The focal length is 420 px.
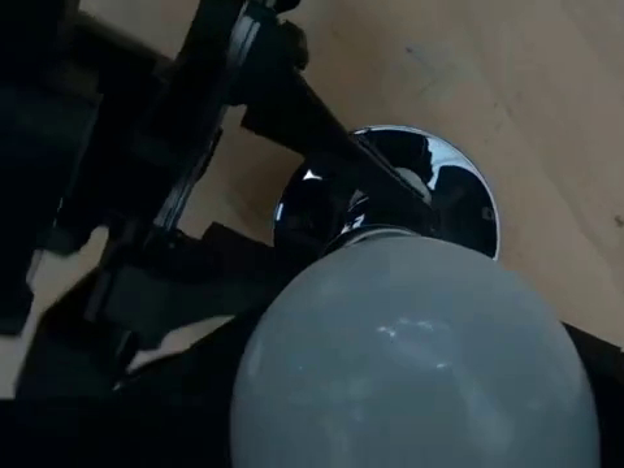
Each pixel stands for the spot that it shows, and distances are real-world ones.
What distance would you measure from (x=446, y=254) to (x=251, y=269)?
0.091 metres

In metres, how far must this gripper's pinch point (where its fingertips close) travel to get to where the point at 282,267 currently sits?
0.055

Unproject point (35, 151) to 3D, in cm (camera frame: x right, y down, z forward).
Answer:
(-4.1, -1.2, 6.7)

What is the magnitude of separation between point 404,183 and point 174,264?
8.1 centimetres

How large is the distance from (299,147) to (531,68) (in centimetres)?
11.5

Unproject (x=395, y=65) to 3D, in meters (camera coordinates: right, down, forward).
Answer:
(0.037, -0.074, 0.182)

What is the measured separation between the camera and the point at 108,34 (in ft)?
0.381

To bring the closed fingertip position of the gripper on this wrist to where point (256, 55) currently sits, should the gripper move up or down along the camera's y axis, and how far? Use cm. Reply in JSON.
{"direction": "up", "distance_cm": 6.6}

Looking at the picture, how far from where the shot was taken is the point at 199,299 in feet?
0.457

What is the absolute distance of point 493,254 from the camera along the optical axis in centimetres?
18.0

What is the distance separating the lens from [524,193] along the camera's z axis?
0.588ft

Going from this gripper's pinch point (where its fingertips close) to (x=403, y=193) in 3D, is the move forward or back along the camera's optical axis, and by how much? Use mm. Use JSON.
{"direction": "forward", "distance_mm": 37}

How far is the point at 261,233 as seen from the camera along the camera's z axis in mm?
205

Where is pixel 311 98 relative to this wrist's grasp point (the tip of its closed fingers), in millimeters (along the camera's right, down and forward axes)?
(-21, -58, 14)

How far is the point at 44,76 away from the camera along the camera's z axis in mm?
70

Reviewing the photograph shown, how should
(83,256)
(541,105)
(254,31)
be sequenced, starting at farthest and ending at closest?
1. (83,256)
2. (541,105)
3. (254,31)

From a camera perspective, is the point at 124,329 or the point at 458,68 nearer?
the point at 124,329

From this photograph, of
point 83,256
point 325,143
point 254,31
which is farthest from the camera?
point 83,256

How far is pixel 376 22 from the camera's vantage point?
0.181 meters

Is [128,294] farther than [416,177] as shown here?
No

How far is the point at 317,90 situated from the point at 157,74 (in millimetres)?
87

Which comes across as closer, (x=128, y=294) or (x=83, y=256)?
(x=128, y=294)

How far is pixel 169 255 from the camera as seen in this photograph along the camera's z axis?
137 millimetres

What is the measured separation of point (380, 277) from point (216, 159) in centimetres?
15.8

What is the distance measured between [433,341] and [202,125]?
0.308 ft

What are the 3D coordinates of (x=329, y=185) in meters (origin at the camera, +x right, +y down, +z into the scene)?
(0.008, -0.020, 0.177)

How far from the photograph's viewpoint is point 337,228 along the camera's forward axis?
6.80 inches
